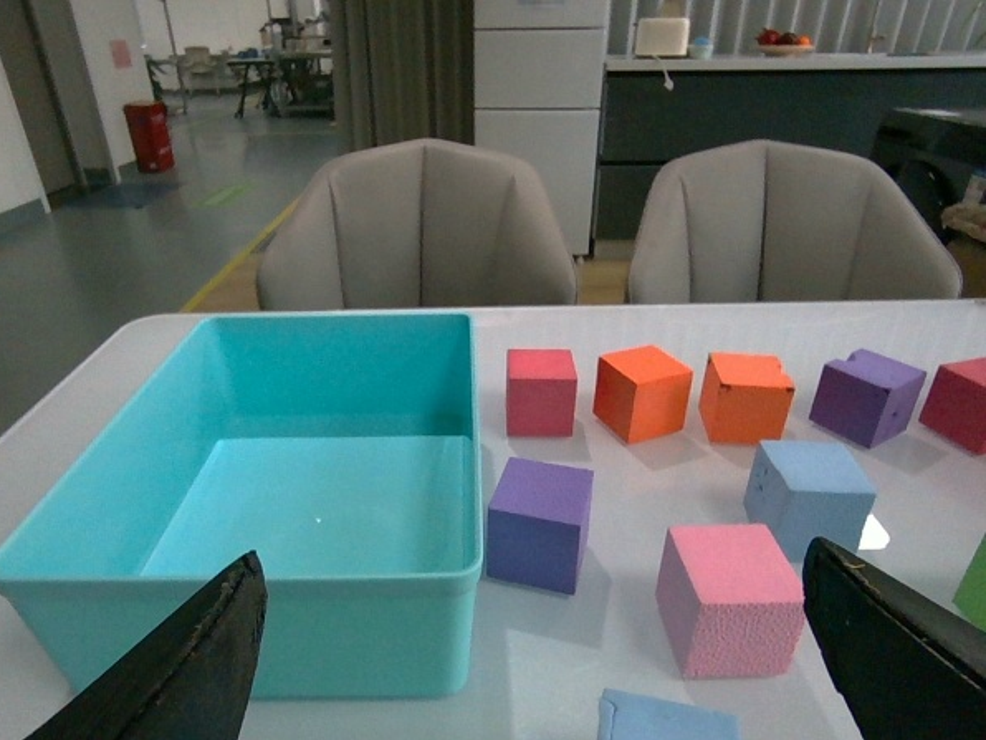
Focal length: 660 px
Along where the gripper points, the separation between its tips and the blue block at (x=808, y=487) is 25.9 centimetres.
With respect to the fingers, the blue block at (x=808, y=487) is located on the right.
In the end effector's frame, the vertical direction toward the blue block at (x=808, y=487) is down.
